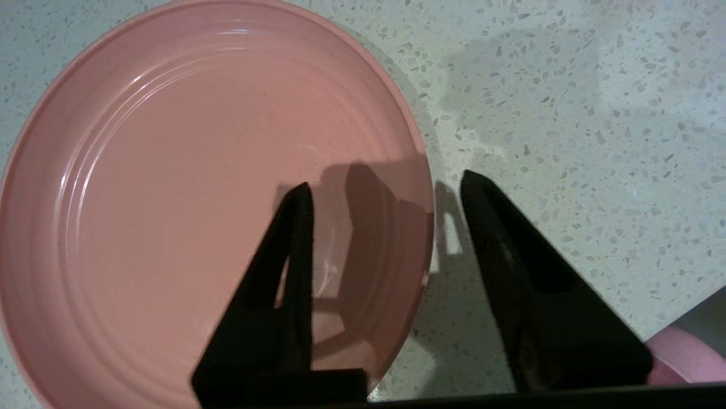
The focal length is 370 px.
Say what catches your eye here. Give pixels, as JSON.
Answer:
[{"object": "shallow pink plate", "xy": [169, 199]}]

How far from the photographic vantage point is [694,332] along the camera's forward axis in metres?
0.15

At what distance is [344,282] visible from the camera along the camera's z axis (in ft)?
0.54

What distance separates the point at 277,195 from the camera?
17.8 cm

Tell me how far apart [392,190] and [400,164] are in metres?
0.01

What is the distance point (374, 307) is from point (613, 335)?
10.0 cm

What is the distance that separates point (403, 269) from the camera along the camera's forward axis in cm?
15.4

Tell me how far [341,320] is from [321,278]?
2.1 cm

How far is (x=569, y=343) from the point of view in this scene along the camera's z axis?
0.233ft

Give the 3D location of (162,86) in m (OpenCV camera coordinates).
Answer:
(-0.107, -0.066, 0.196)

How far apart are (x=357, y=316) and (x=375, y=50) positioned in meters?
0.13

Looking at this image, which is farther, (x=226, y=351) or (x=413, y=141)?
(x=413, y=141)

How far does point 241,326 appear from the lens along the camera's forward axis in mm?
80

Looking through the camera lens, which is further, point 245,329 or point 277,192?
point 277,192

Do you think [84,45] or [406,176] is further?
[84,45]

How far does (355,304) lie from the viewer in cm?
16.4

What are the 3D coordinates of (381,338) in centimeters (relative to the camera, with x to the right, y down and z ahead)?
(0.8, 5.3, 15.1)

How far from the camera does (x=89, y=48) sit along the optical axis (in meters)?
0.18
